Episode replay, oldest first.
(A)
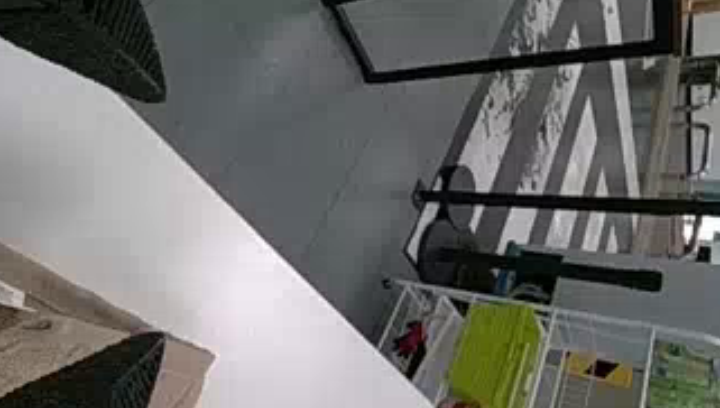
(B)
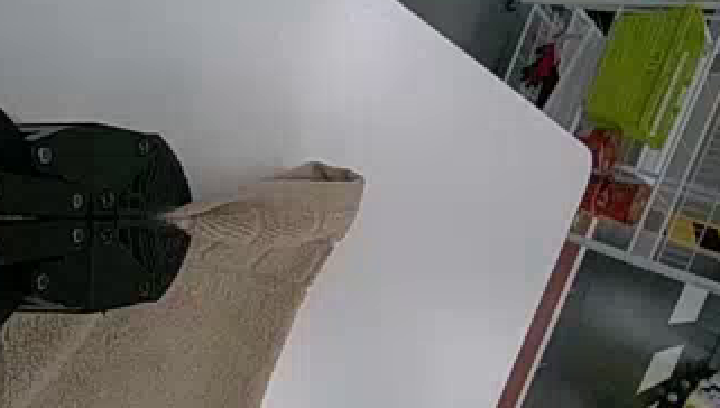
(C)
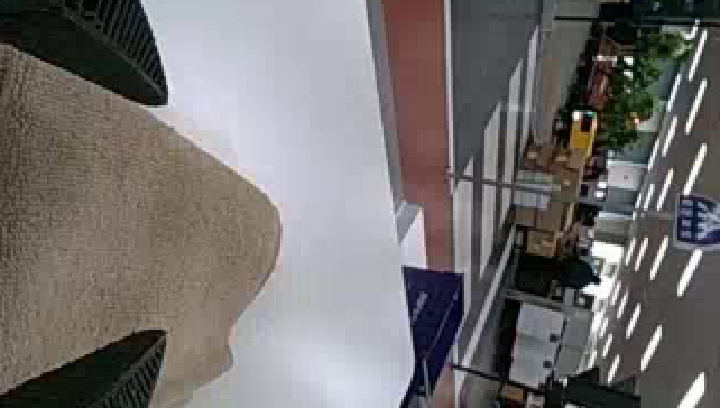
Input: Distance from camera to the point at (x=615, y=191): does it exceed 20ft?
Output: yep
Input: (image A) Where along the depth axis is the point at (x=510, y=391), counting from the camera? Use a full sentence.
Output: The camera depth at the point at (x=510, y=391) is 4.9ft.
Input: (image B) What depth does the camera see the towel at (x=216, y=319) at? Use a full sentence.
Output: Along the camera's viewing axis, the towel at (x=216, y=319) is 0.8ft out.
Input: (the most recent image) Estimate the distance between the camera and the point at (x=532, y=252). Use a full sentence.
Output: The point at (x=532, y=252) sits 26.6ft from the camera.
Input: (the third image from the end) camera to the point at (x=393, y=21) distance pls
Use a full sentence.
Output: Looking through the camera, the point at (x=393, y=21) is about 6.1ft away.
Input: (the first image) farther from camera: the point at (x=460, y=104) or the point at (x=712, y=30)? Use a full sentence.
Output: In terms of distance to the camera, between the point at (x=460, y=104) and the point at (x=712, y=30) the larger belongs to the point at (x=712, y=30).
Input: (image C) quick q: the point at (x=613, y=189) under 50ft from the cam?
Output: yep
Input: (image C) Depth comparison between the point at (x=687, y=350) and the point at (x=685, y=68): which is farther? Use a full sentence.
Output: Looking at the point at (x=687, y=350) and the point at (x=685, y=68), the one further back is the point at (x=685, y=68).
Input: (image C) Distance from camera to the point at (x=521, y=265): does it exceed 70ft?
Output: nope
